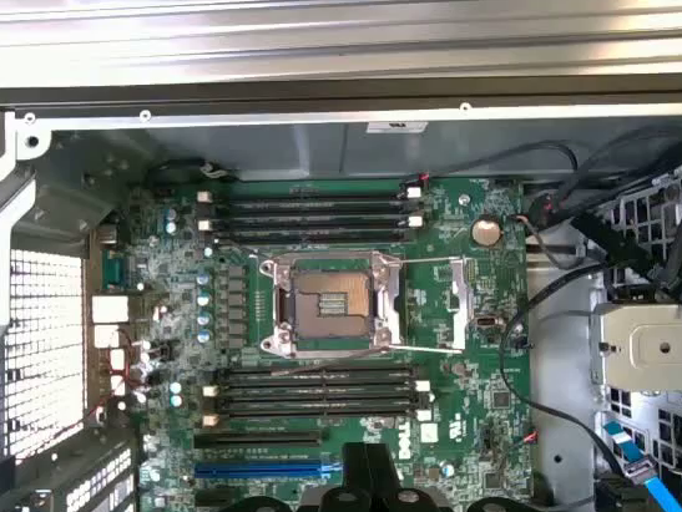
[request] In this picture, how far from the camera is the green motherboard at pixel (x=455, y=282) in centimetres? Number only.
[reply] 31
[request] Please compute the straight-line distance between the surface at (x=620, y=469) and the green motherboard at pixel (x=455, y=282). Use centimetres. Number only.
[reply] 18
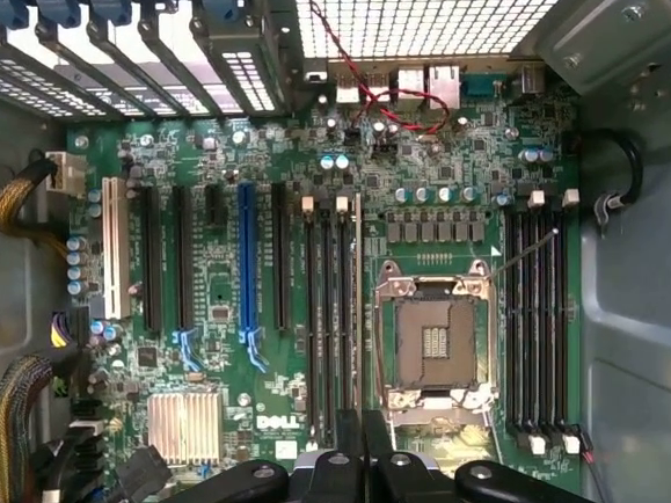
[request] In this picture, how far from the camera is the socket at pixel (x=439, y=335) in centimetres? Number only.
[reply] 29
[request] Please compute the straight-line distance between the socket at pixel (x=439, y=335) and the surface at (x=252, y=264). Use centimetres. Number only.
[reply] 12
